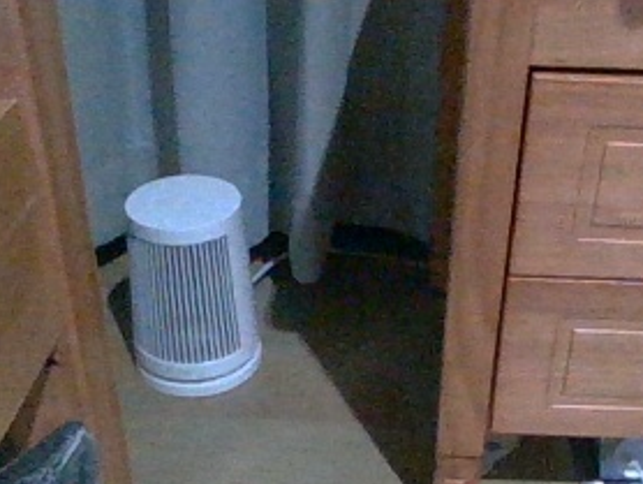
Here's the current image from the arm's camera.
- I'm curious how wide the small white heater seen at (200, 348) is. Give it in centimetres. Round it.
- 12cm
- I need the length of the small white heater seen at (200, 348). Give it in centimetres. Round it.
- 22cm
